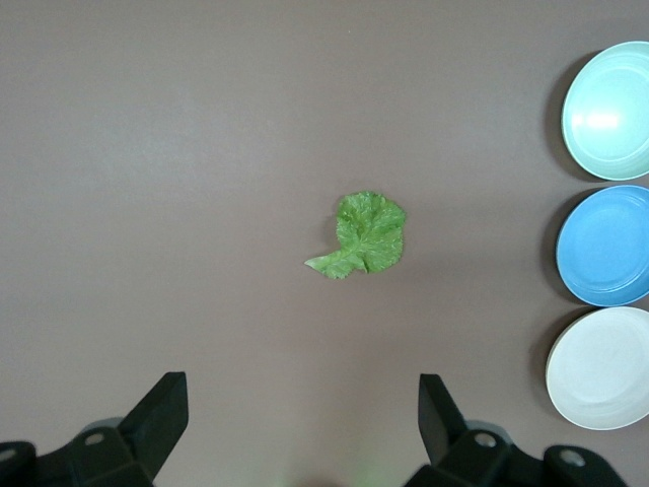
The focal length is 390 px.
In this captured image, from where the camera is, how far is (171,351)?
0.647 metres

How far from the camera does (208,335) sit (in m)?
0.645

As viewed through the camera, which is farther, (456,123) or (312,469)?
(312,469)

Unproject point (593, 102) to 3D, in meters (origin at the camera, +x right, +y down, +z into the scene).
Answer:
(0.403, -0.219, 0.589)

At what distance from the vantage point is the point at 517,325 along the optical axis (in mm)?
666

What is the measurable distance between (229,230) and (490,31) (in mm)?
492

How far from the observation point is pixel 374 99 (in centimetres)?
58.8

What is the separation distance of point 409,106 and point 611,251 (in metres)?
0.412

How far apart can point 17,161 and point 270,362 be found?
1.615ft

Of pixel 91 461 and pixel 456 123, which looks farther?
pixel 456 123

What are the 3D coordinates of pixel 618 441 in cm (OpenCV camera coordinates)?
(53.3, 35.6, 71.7)

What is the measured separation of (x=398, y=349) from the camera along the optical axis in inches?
26.16

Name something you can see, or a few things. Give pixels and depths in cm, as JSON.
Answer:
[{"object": "table", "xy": [302, 406], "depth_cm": 67.6}]

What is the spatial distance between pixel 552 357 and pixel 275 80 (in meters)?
0.632

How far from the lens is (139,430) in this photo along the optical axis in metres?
0.115

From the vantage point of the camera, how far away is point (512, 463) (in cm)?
10.0

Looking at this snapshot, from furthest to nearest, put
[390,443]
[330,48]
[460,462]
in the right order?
[390,443]
[330,48]
[460,462]

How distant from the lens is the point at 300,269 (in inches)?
24.87
